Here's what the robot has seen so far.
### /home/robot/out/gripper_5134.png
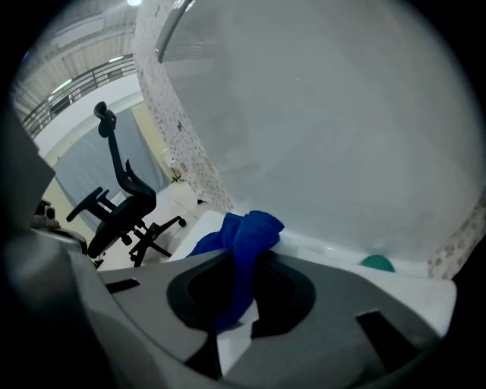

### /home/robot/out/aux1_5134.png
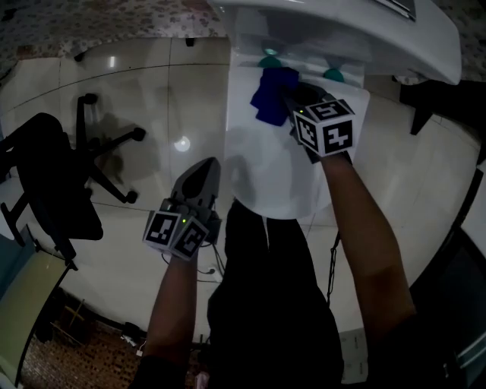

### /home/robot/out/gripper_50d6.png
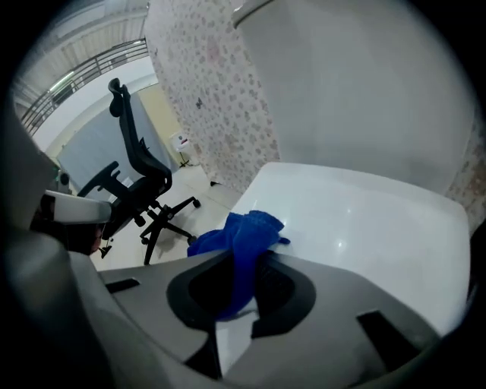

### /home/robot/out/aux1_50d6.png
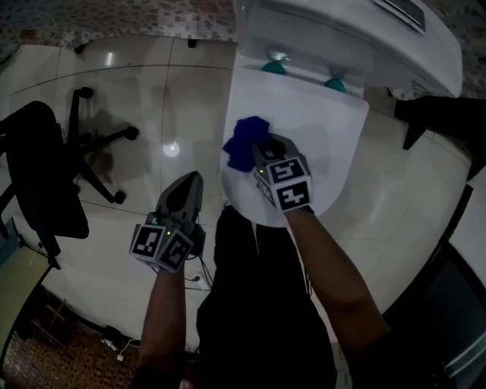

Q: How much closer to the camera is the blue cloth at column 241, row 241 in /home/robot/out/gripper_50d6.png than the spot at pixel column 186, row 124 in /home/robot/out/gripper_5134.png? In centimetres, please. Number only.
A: 46.4
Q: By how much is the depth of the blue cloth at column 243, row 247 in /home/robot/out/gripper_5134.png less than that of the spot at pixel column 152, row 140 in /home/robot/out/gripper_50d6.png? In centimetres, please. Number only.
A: 157.7
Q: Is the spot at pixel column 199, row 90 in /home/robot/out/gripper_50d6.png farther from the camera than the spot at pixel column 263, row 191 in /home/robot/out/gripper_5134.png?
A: yes
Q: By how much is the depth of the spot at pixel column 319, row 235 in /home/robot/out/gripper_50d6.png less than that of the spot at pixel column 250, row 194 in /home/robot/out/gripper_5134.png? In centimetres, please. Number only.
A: 5.4
